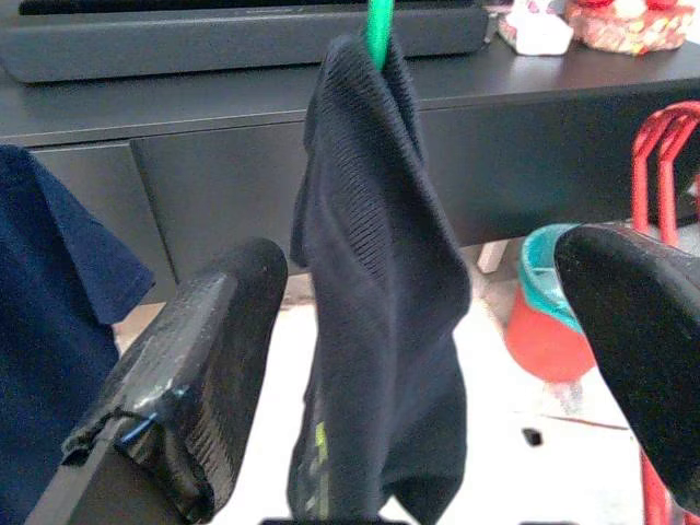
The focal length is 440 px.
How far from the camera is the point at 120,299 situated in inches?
13.79

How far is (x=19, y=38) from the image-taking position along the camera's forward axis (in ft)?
1.889

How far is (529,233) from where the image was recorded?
847 mm

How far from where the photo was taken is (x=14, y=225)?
28.3cm

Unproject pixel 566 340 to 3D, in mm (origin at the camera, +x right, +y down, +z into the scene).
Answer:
(379, 144, 760)

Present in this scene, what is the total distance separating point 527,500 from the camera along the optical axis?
757 mm

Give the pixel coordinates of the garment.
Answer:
(373, 295)

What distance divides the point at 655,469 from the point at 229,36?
697mm

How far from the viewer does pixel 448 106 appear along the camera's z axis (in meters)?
0.635

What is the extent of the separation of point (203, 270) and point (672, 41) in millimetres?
1020

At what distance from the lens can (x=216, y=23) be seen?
61.8 cm

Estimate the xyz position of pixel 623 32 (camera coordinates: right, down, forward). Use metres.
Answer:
(0.490, -0.401, 0.773)

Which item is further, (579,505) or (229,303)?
(579,505)

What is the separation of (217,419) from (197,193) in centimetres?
59.0

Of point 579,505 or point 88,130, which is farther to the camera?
point 579,505

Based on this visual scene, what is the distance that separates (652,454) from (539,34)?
85.4 centimetres

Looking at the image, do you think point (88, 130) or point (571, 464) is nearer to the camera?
point (88, 130)

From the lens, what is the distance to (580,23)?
0.795 metres
